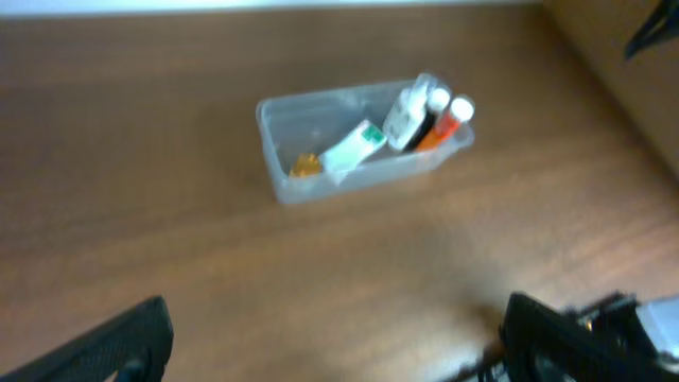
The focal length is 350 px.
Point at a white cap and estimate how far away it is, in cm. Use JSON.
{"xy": [439, 96], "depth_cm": 53.4}
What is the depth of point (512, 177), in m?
0.66
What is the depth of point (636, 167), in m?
0.76
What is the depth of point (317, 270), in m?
0.49
